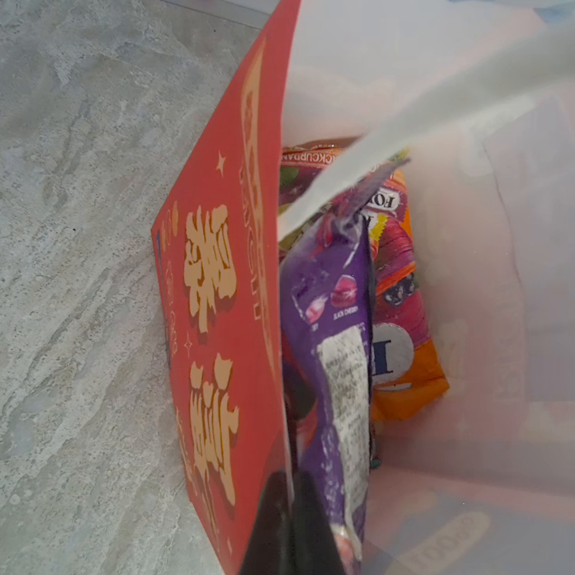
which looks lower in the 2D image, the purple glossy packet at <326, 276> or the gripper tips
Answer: The gripper tips.
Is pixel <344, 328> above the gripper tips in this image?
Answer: Yes.
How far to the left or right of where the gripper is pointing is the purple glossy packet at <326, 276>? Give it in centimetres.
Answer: Right 1.1 cm.
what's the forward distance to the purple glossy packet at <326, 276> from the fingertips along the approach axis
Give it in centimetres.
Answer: Approx. 5.3 cm.
